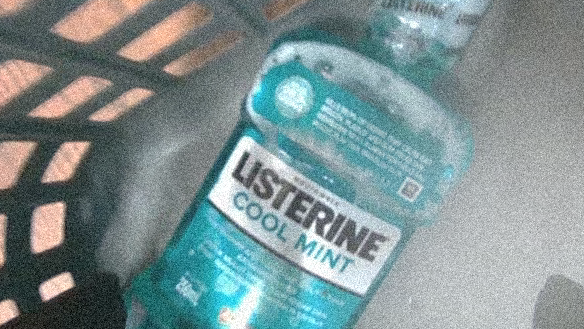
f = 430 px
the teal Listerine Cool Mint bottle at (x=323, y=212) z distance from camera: 5.0in.
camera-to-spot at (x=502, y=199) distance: 6.0in.
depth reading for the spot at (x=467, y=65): 5.8in.
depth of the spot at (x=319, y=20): 5.6in.
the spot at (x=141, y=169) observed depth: 6.8in.
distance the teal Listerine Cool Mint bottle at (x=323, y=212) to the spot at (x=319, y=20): 2.5in.
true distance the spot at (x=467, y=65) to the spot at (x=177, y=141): 4.4in.
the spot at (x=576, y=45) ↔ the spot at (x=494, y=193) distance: 2.3in.
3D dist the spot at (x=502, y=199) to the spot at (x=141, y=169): 5.4in.
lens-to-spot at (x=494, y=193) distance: 6.0in.
